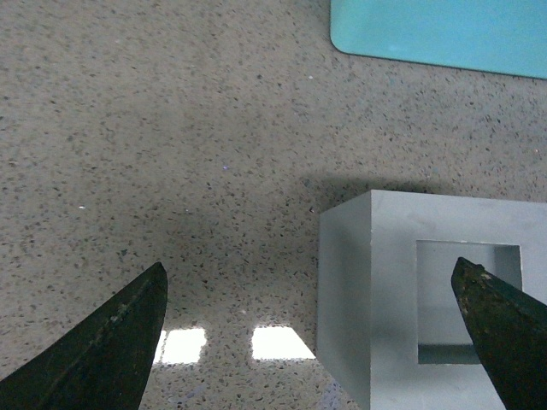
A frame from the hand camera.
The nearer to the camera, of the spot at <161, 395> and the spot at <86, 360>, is the spot at <86, 360>.
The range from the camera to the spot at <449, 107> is 24.5 centimetres.
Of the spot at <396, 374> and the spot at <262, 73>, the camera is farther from the spot at <262, 73>.
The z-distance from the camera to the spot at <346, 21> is 20.6 centimetres.
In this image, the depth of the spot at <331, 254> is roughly 19.1 centimetres.
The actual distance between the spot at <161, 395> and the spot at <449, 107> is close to 26.7 centimetres.
